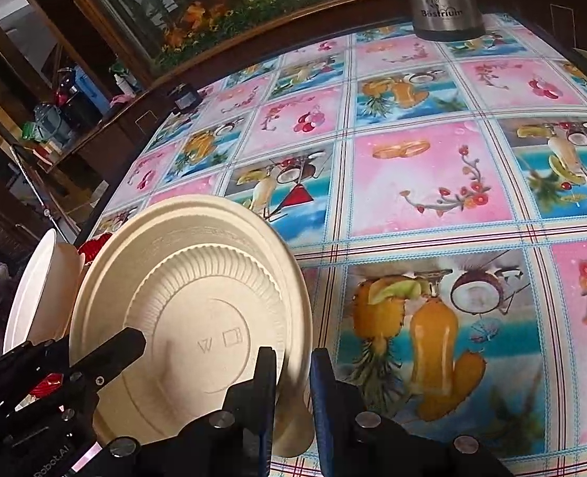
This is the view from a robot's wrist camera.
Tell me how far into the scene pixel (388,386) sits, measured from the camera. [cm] 16 cm
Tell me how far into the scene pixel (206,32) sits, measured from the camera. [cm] 120 cm
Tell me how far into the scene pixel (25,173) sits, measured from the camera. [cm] 168 cm
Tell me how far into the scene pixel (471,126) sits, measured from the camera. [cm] 26 cm
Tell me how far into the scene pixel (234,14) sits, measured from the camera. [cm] 115 cm
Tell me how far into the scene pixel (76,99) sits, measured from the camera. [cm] 141 cm
